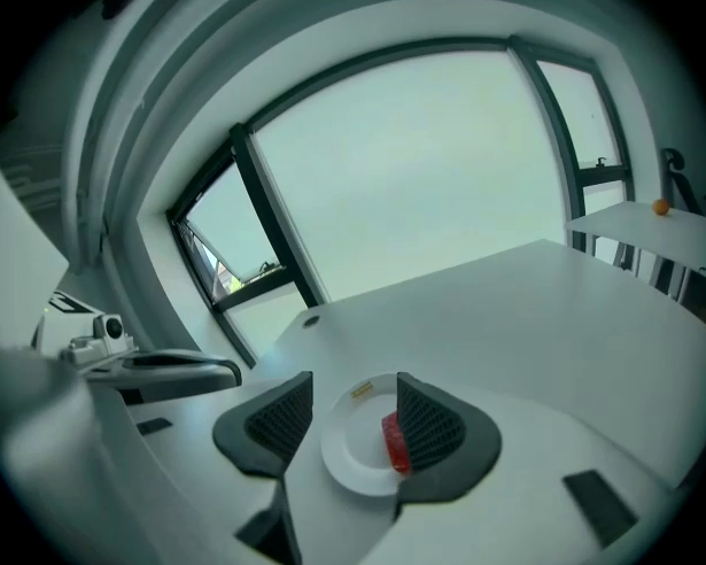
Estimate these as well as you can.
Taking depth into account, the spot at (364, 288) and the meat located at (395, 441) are eighty-three centimetres apart.
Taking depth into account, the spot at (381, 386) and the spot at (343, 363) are ten centimetres apart.
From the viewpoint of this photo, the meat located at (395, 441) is fourteen centimetres away.
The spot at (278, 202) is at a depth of eighty centimetres.
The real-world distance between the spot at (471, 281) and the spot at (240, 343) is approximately one hundred fifty-five centimetres.
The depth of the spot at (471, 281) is thirty-eight centimetres.
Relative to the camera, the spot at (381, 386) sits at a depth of twenty-three centimetres.
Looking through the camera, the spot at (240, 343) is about one hundred twenty-two centimetres away.
